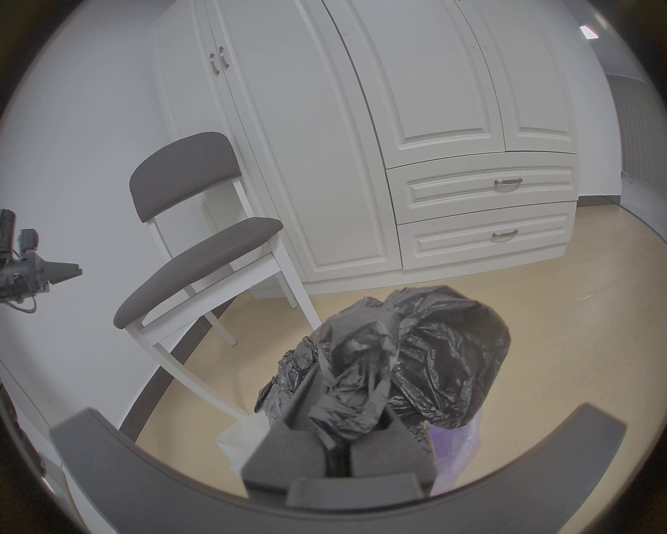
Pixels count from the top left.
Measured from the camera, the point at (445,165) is 43.1 centimetres away.
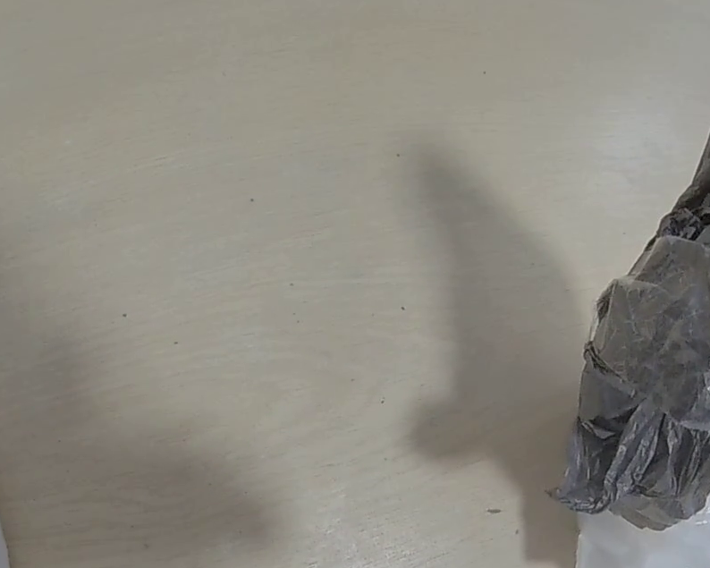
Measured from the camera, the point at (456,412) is 19.3 centimetres away.
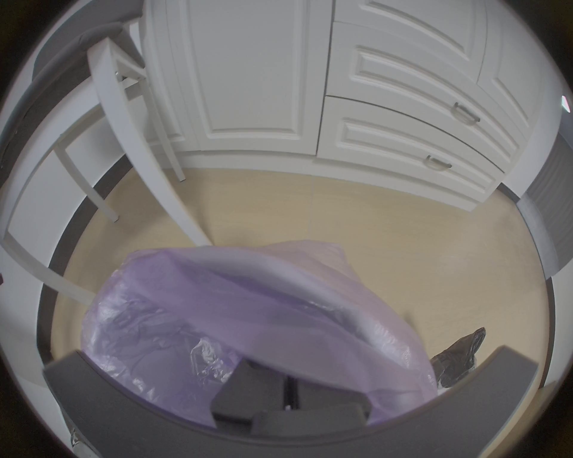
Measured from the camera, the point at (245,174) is 52.5 centimetres away.
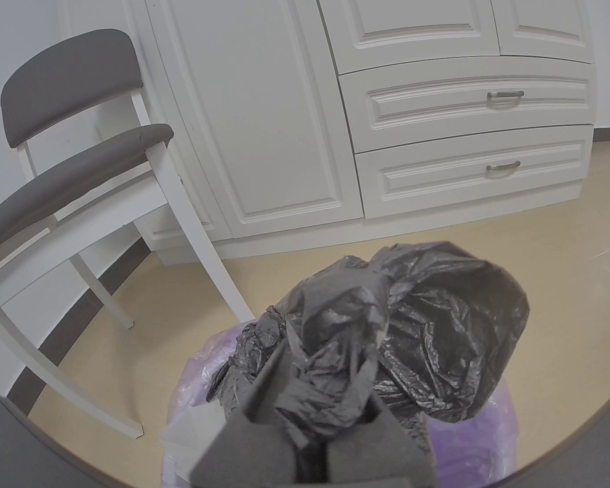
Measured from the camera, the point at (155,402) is 38.0 centimetres away.
